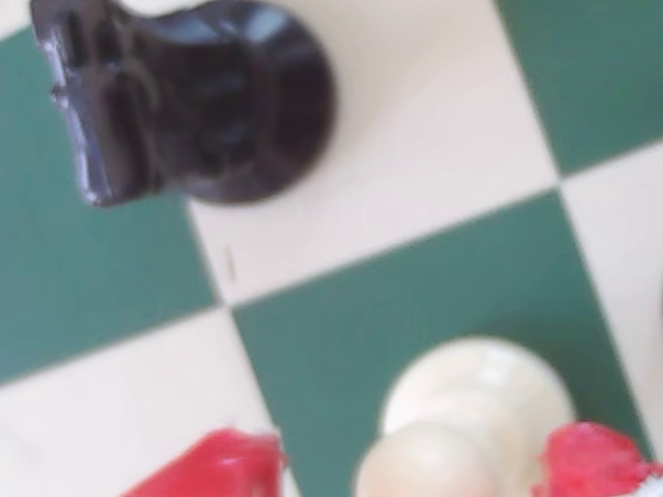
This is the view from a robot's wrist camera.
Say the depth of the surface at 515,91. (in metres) 0.134m.
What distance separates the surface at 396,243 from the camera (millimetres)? 138mm.
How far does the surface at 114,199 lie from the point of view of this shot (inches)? 4.3in.
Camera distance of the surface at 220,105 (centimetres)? 12.3cm.
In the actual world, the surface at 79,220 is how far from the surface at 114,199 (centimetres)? 4.0cm.
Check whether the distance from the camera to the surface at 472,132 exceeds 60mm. Yes.
